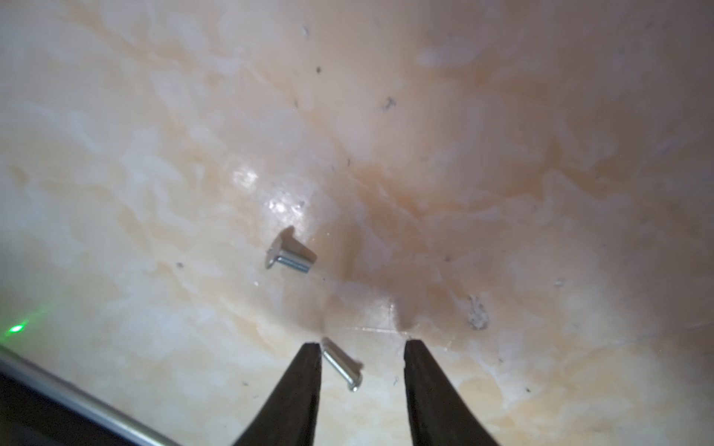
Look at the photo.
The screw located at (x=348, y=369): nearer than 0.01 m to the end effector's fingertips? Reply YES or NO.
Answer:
NO.
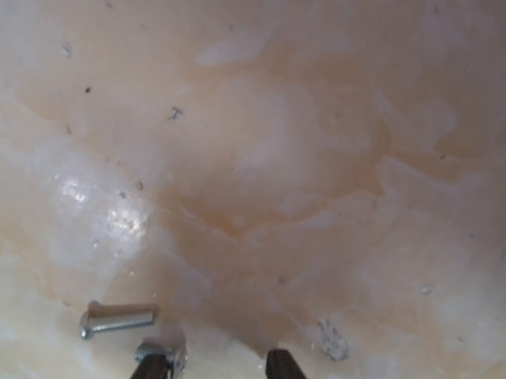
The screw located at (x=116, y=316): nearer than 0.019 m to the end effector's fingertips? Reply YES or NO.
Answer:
NO.
